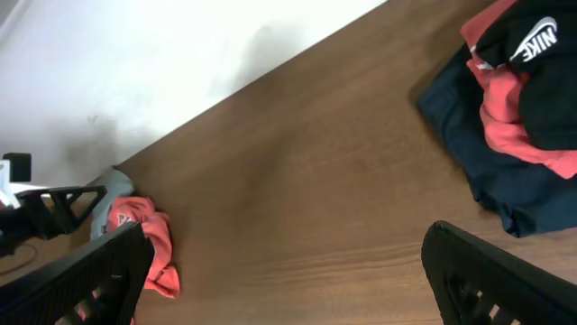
[request] how far left right up down to get on the small white logo located at (539, 40)
[reply] Right: 22.8 centimeters, up: 6.2 centimeters.
[request] How far is it, along the gripper's heading, from the fingertips to the black garment located at (517, 189)?
[reply] ~19.5 centimeters.
[request] Give the lateral move that would center the gripper on the black garment located at (517, 189).
[reply] Right: 24.3 centimeters.
[request] If the gripper moves 9.4 centimeters in the direction it points, is it still short of the small white logo located at (539, 40), or not? Return a boolean.
[reply] True
